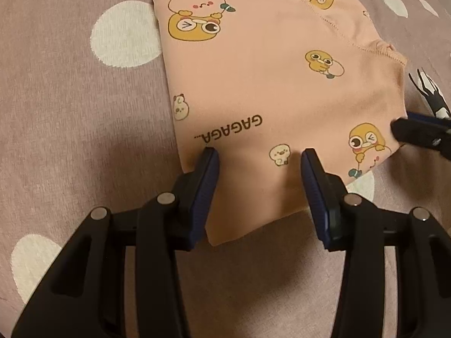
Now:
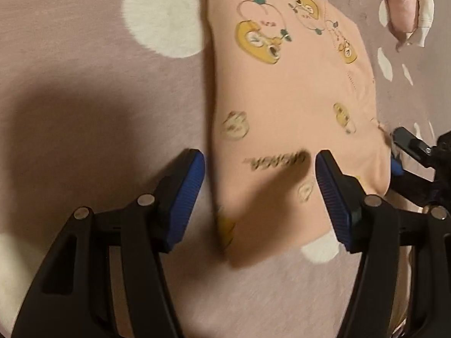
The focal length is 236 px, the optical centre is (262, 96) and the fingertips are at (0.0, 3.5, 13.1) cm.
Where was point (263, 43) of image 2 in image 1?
[196, 24]
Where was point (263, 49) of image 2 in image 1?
[197, 30]
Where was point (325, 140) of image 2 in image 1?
[296, 94]
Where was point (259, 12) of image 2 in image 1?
out of view
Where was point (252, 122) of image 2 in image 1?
[192, 101]
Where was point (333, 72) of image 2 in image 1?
[301, 23]
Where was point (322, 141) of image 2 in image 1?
[293, 96]
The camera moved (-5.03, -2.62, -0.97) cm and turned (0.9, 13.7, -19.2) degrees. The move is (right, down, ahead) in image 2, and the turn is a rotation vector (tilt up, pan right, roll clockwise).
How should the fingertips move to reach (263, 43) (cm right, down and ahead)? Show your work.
Match in image 1: (196, 24)
Lens distortion: small
Without the rotation = (196, 24) rotated by (-0.9, -13.7, 19.2) degrees = (162, -7)
Parallax in x = 162 - 263 = -101 px
Pixels from centre = 162 - 262 = -100 px
Depth = (focal length * move right - pixels from centre * move ahead) / parallax = (236 * (-5.03) - (-100) * (-0.97)) / (-101) = (-1187.08 - 97) / (-101) = -1284.08 / (-101) = 12.7 cm
Right of the camera = (x - centre x) * depth / focal length = (263 - 262) * 12.7 / 236 = 0.1 cm
Down from the camera = (y - centre y) * depth / focal length = (43 - 96) * 12.7 / 236 = -2.9 cm
Offset = (right, down, depth) - fingertips = (0.1, -2.9, 12.7) - (0.0, 3.5, 13.1) = (0.1, -6.4, -0.4) cm
Would the fingertips close on that exact spot? no
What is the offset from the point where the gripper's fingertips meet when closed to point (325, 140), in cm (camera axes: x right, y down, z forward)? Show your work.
Match in image 1: (296, 94)
Lens distortion: small
Without the rotation = (296, 94) rotated by (-0.9, -13.7, 19.2) degrees = (238, 100)
Parallax in x = 238 - 325 = -87 px
Pixels from centre = 238 - 262 = -24 px
Depth = (focal length * move right - pixels from centre * move ahead) / parallax = (236 * (-5.03) - (-24) * (-0.97)) / (-87) = (-1187.08 - 23.28) / (-87) = -1210.36 / (-87) = 13.9 cm
Right of the camera = (x - centre x) * depth / focal length = (325 - 262) * 13.9 / 236 = 3.7 cm
Down from the camera = (y - centre y) * depth / focal length = (140 - 96) * 13.9 / 236 = 2.6 cm
Offset = (right, down, depth) - fingertips = (3.7, 2.6, 13.9) - (0.0, 3.5, 13.1) = (3.7, -0.9, 0.8) cm
Would the fingertips close on that exact spot? maybe
